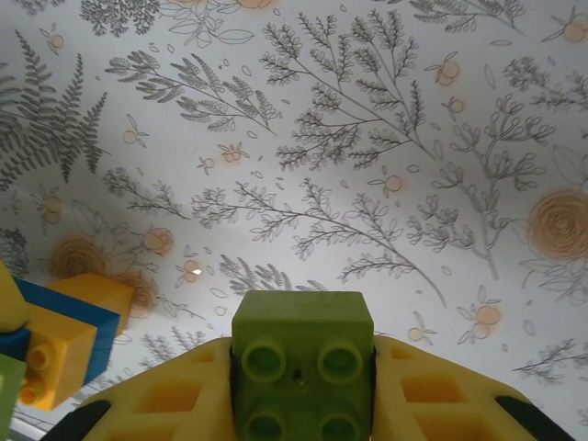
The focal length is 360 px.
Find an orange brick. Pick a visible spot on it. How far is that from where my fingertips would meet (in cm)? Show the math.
Where the fingertips would meet: at (301, 356), depth ≈ 9.3 cm
Orange brick: at (62, 340), depth ≈ 14.2 cm
Ahead = object depth − fingertip depth = 14.2 − 9.3 = 4.9 cm
Right of the fingertips ≈ -9.5 cm
Down from the fingertips ≈ 1.3 cm
Straight-line distance = √(ahead² + right² + down²) = √(4.9² + (-9.5)² + 1.3²) = 10.8 cm
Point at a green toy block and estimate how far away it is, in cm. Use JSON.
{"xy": [303, 376], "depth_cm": 7.8}
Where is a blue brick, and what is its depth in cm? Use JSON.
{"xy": [35, 294], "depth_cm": 17.2}
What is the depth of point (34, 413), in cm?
23.9
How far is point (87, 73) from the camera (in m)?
0.217
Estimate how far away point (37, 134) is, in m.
0.223
